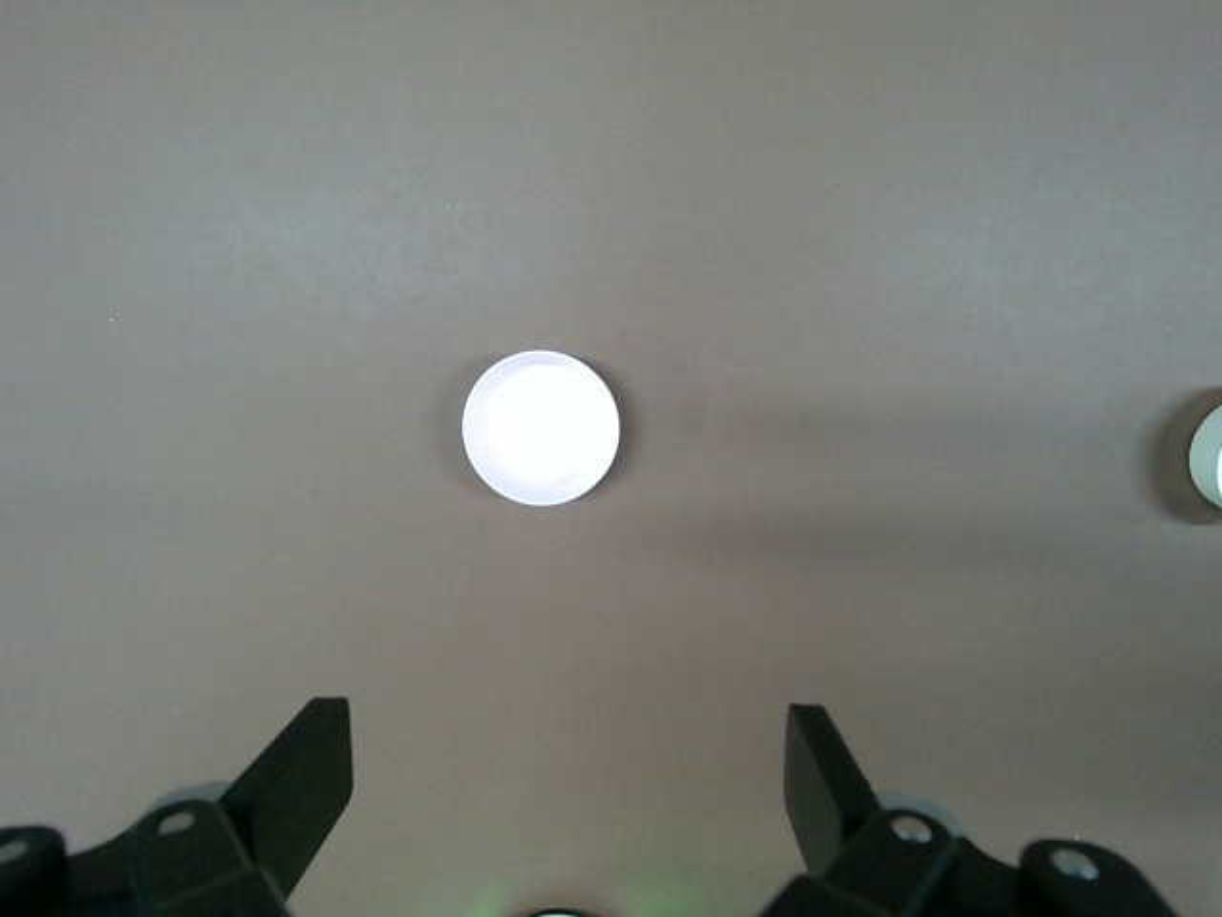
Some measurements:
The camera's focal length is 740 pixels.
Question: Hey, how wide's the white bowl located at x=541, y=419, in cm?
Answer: 12.3 cm

